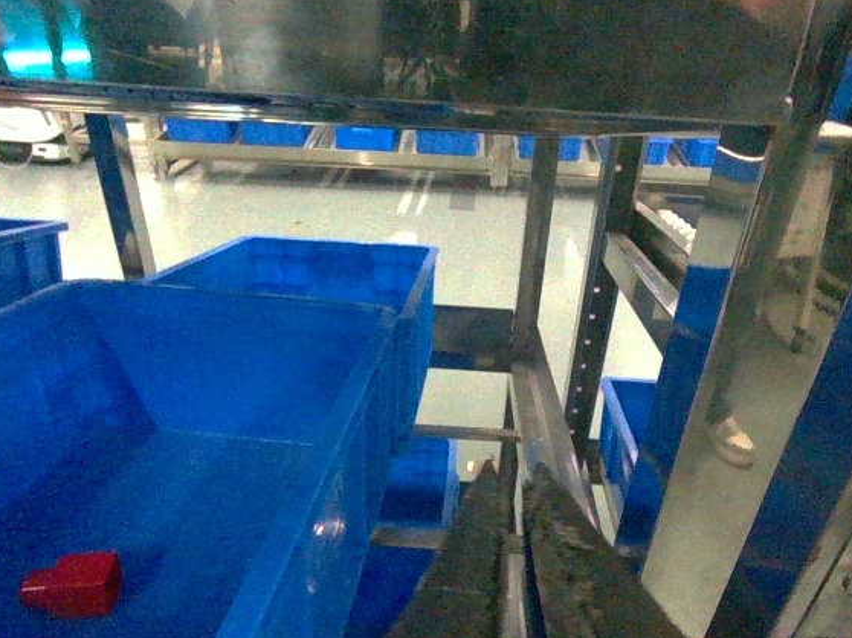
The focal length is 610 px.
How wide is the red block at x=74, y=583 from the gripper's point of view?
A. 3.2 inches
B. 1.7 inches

B

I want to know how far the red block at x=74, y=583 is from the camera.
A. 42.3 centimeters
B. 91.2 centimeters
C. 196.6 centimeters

A

